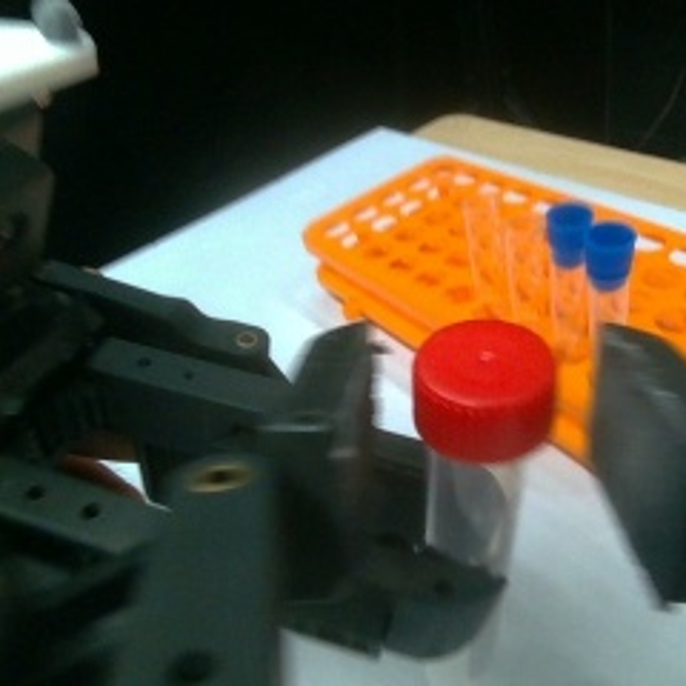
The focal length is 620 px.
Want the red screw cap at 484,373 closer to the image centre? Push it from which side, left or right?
Right.
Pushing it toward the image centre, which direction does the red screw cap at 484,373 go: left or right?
Left.
